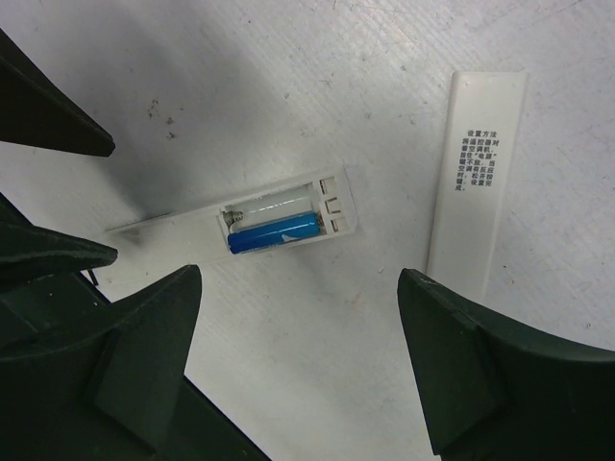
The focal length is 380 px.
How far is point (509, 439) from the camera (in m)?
0.072
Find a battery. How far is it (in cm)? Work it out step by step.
Position in the image: (274, 233)
Opposite edges: (229, 244), (317, 222)
Apparent size = sqrt((317 - 229)^2 + (244 - 222)^2) = 91 px
True size: about 4.5 cm
Distance = focal length * true size / apparent size = 380 * 4.5 / 91 = 18.8 cm
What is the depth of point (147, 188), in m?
0.211
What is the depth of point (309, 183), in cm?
19.1
